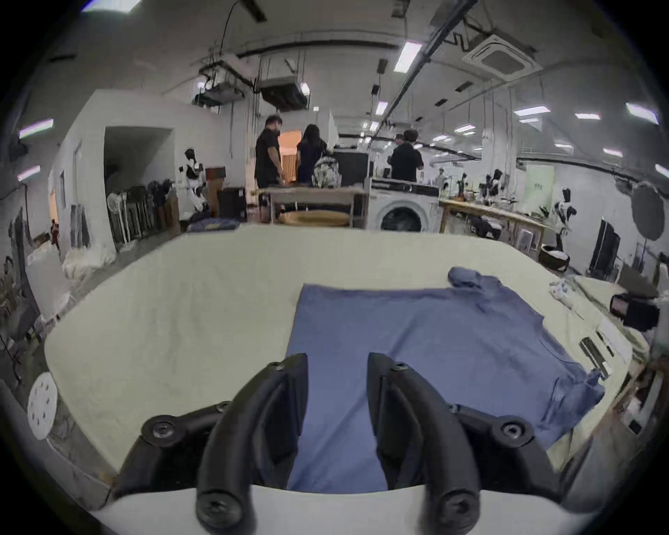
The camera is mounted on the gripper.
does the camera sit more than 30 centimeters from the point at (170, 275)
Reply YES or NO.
YES
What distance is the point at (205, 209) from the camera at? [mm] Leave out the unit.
3081
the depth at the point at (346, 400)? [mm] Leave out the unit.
241
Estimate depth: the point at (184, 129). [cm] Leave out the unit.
312.1
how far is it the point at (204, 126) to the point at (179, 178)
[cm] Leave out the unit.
270.6
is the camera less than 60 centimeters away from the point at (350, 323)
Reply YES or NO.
YES
